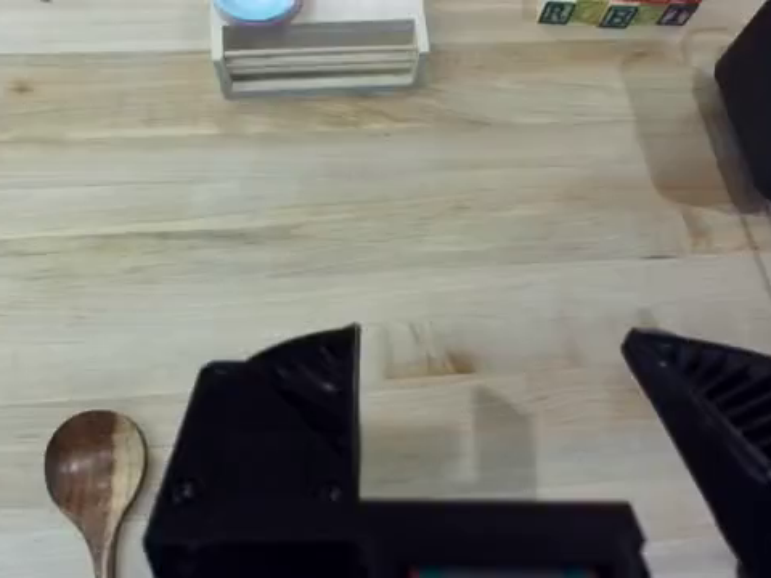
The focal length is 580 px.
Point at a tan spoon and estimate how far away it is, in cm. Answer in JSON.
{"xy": [98, 447], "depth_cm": 43.1}
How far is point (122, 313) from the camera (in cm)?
47.4
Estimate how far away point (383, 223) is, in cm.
50.9
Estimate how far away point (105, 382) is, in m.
0.458
